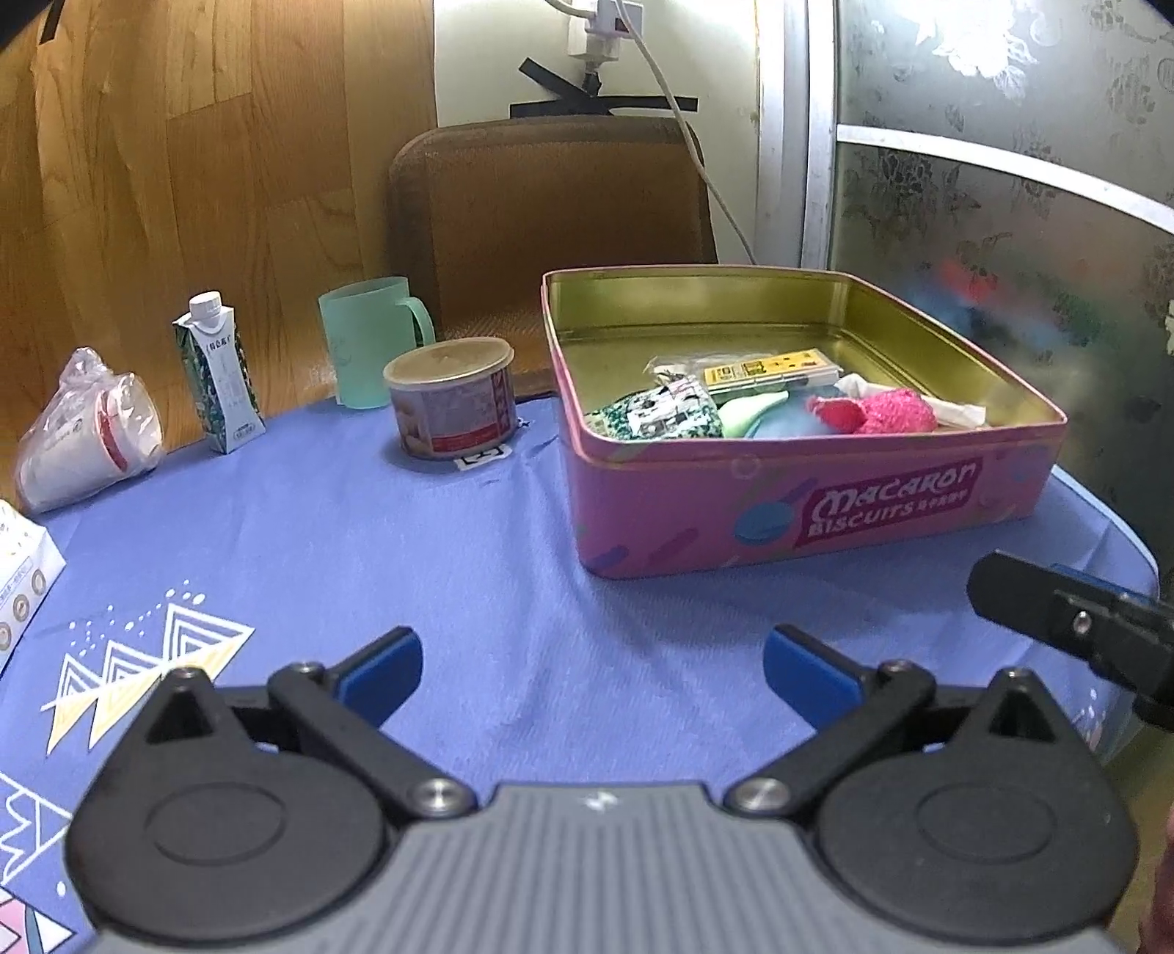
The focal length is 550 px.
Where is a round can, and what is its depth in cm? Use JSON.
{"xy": [452, 397], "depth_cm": 30.6}
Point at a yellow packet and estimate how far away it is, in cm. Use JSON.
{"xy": [771, 368], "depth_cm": 32.0}
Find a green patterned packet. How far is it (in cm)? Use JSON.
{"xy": [654, 415], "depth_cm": 27.2}
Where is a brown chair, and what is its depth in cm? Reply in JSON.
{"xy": [551, 213], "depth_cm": 48.3}
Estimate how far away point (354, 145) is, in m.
0.385
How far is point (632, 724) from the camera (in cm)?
18.1
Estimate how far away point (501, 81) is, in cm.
41.3
